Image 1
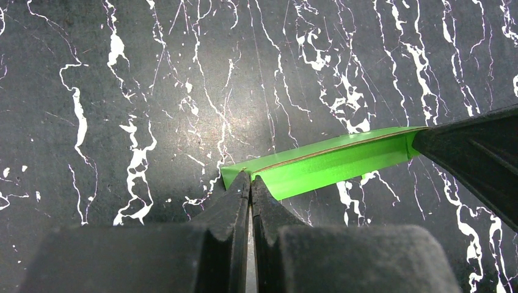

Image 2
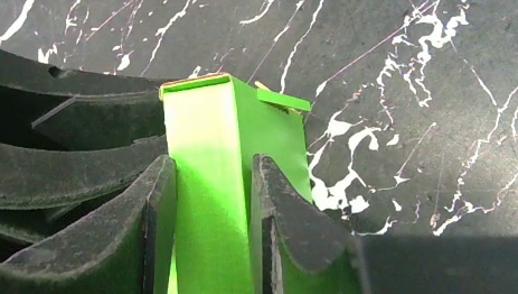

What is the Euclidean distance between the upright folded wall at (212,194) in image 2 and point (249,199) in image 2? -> 1.1cm
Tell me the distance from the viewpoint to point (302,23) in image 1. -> 27.2cm
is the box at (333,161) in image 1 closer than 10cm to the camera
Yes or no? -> no
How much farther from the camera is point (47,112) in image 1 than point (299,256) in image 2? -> 13.7cm
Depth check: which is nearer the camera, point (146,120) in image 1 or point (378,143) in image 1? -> point (378,143) in image 1
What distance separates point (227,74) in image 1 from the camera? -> 24.8cm
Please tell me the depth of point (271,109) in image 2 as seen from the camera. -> 17.8cm
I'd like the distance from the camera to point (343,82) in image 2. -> 21.6cm
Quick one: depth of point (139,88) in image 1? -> 22.8cm
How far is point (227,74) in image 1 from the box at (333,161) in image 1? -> 13.4cm
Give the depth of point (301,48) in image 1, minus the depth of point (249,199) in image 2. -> 12.3cm
